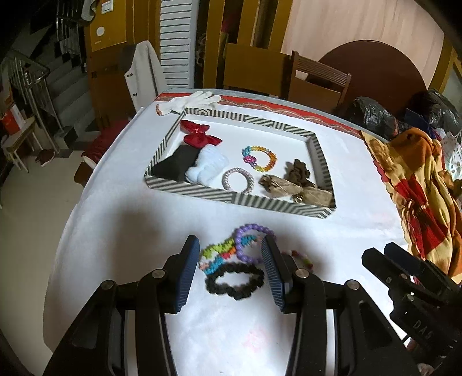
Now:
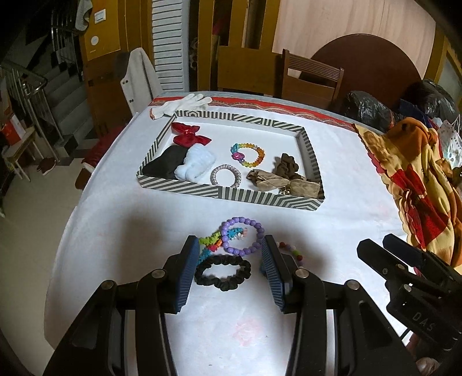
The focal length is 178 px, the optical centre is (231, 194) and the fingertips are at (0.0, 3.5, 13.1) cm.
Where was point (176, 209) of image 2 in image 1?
[186, 212]
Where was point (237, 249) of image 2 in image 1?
[250, 257]
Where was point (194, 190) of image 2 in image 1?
[206, 194]
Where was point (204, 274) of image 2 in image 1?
[216, 283]
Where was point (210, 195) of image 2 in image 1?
[222, 200]
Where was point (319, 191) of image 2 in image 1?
[331, 200]
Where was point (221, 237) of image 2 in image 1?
[235, 244]
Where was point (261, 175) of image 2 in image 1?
[275, 181]
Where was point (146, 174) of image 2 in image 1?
[156, 175]
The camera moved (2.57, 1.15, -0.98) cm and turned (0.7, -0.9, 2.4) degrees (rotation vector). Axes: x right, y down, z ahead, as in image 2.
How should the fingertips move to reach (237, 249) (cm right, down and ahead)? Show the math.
In image 1: (250, 257)
Lens distortion: small
With the camera's turn undone = (250, 257) rotated by (-0.7, 0.9, -2.4) degrees = (256, 259)
Shift in x = 256 − 237 = 19 px
Pixels from centre = 256 − 231 = 25 px
Depth = (focal length × move right − pixels from centre × move ahead) ÷ shift = (178 × 2.57 − 25 × (-0.98)) ÷ 19 = (457.46 − (-24.5)) ÷ 19 = 481.96 ÷ 19 = 25.4 cm
Right of the camera ≈ 0.9 cm
Down from the camera ≈ 8.1 cm
From the fingertips = (right, down, depth) − fingertips = (0.9, 8.1, 25.4) − (0.0, 3.5, 13.1) = (0.9, 4.6, 12.3) cm
Between the fingers? no
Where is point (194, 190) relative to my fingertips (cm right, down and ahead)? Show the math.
In image 1: (206, 194)
Lens distortion: small
With the camera's turn undone = (206, 194) rotated by (-0.7, 0.9, -2.4) degrees = (209, 197)
Shift in x = 209 − 194 = 15 px
Pixels from centre = 209 − 231 = -22 px
Depth = (focal length × move right − pixels from centre × move ahead) ÷ shift = (178 × 2.57 − (-22) × (-0.98)) ÷ 15 = (457.46 − 21.56) ÷ 15 = 435.9 ÷ 15 = 29.1 cm
Right of the camera ≈ -6.2 cm
Down from the camera ≈ -0.7 cm
From the fingertips = (right, down, depth) − fingertips = (-6.2, -0.7, 29.1) − (0.0, 3.5, 13.1) = (-6.2, -4.2, 16.0) cm
Between the fingers? no
